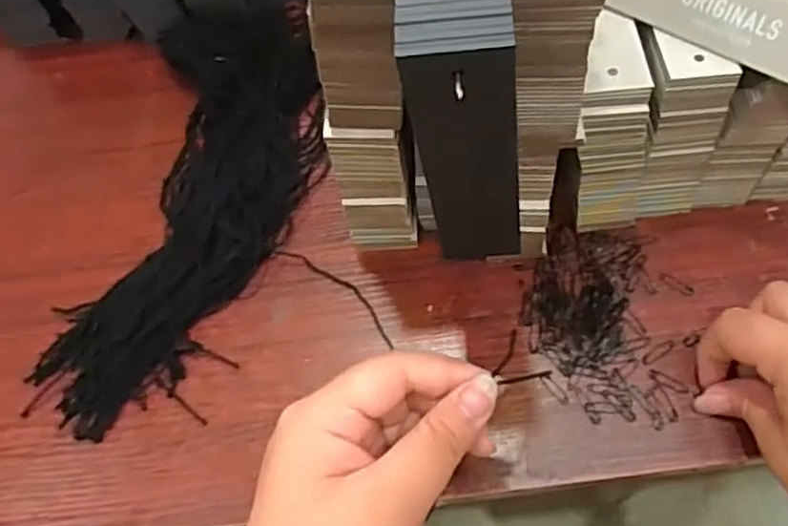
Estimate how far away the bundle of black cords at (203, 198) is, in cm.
40.1
